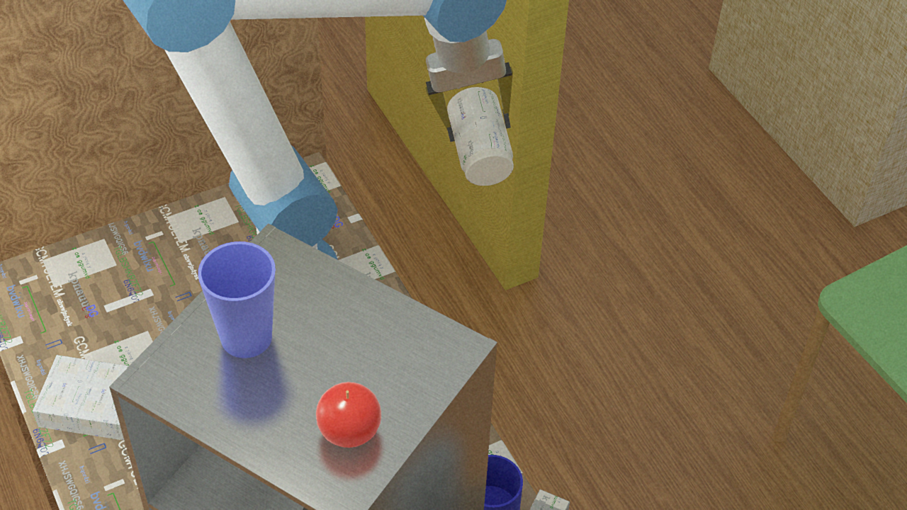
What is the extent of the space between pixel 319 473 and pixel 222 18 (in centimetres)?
53.5

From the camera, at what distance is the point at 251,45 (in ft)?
6.539

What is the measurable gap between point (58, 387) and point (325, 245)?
426 mm

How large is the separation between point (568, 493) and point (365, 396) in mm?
1571

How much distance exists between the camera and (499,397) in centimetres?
297.0

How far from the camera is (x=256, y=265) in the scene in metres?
1.386

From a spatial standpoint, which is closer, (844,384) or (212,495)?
(212,495)

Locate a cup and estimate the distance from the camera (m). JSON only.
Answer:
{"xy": [239, 280], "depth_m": 1.404}

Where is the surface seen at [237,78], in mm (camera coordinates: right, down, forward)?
(-254, -208, 1658)

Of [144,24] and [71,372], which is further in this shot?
[71,372]

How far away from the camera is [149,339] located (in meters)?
1.973

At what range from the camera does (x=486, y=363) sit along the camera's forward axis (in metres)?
1.433

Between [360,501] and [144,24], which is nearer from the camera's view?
[360,501]

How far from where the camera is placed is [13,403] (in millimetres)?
2296

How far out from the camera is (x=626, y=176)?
3.390 m

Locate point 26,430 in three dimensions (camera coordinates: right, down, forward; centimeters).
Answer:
(-71.5, 29.4, 236.0)

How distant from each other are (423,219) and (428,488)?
1.868 metres

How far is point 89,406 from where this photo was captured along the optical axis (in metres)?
1.853
